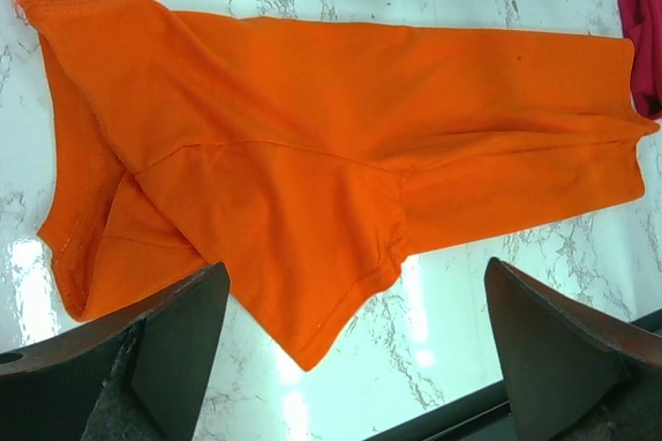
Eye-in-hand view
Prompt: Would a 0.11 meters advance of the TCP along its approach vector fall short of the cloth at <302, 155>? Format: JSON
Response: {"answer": true}

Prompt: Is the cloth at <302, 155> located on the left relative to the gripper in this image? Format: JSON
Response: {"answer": true}

